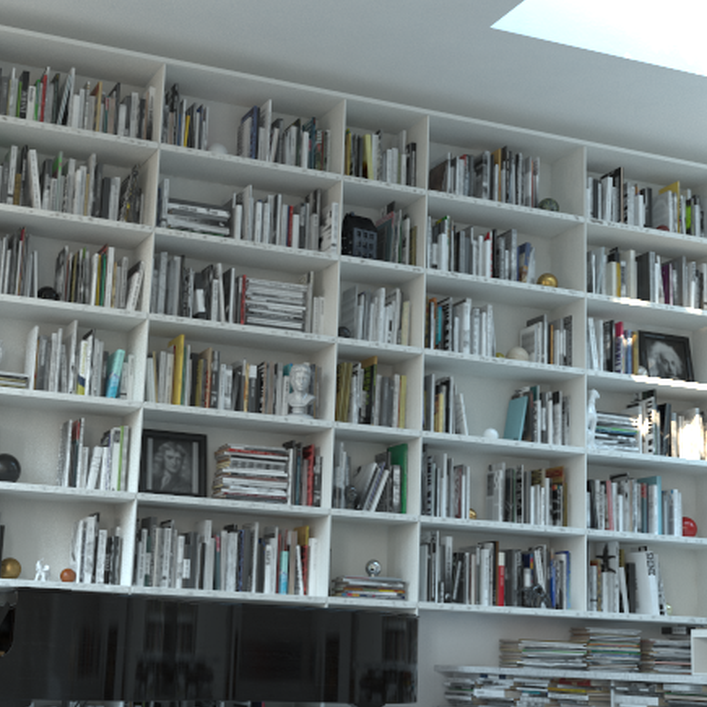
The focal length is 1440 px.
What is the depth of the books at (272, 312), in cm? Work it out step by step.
Endpoints: (246, 312), (306, 312)
Real size ≈ 26.6 cm
Apparent size = 306 - 246 = 60 px
Distance = focal length · real size / apparent size = 1440 · 26.6 / 60 = 638.4 cm
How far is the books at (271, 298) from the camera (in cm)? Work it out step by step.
Endpoints: (246, 297), (302, 297)
Real size ≈ 24.7 cm
Apparent size = 302 - 246 = 56 px
Distance = focal length · real size / apparent size = 1440 · 24.7 / 56 = 635.1 cm
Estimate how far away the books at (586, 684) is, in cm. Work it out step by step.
Endpoints: (552, 685), (613, 686)
Real size ≈ 23.2 cm
Apparent size = √((613 - 552)² + (686 - 685)²) = 61 px
Distance = focal length · real size / apparent size = 1440 · 23.2 / 61 = 547.7 cm
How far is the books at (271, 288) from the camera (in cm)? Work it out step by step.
Endpoints: (246, 286), (304, 288)
Real size ≈ 25.6 cm
Apparent size = √((304 - 246)² + (288 - 286)²) = 58 px
Distance = focal length · real size / apparent size = 1440 · 25.6 / 58 = 635.6 cm
